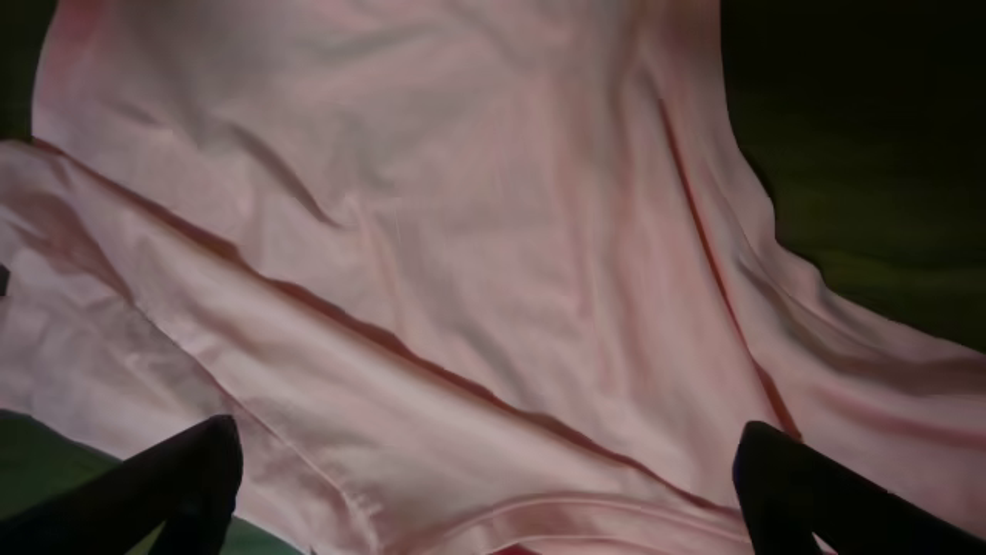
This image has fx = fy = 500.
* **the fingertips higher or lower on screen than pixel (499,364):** lower
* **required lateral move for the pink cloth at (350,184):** left
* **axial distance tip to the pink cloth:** 18.6 centimeters
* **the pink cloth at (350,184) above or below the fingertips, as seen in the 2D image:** above
